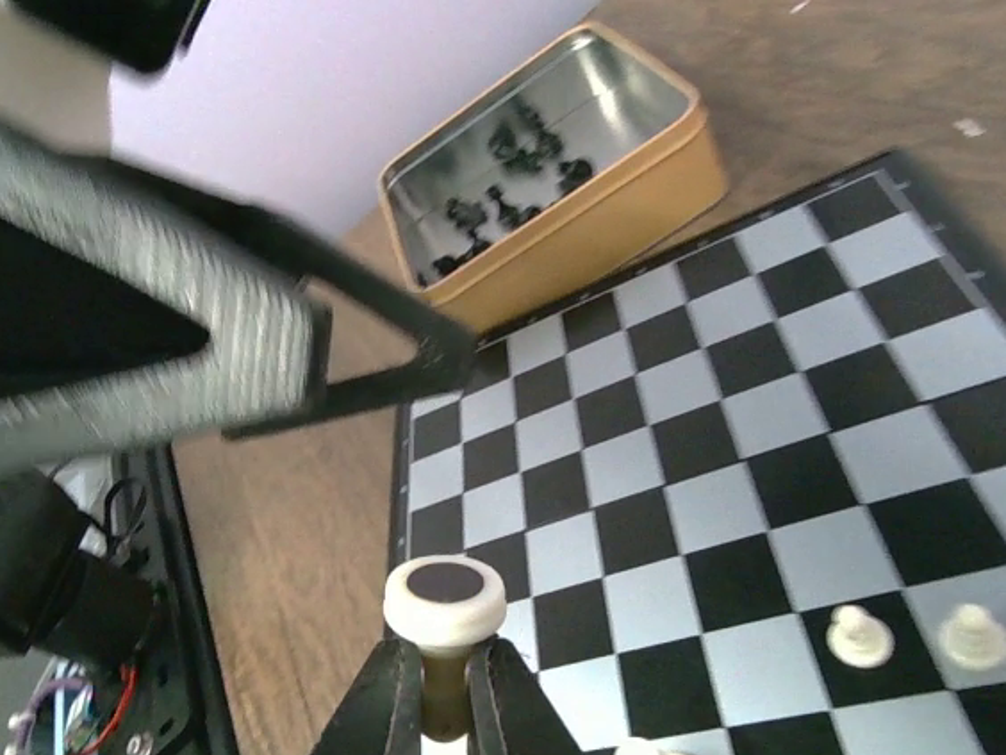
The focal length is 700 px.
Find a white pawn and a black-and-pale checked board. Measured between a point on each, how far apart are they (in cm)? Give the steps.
White pawn: at (860, 641), depth ≈ 20.5 cm
Black-and-pale checked board: at (730, 445), depth ≈ 27.6 cm
Gap across the image ≈ 5.7 cm
Depth gap = 27.6 - 20.5 = 7.1 cm
Total distance = √(gap across the image² + depth gap²) = √(5.7² + 7.1²) = 9.1 cm
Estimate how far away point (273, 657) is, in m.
0.374
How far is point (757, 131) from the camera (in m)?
0.398
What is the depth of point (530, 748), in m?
0.061
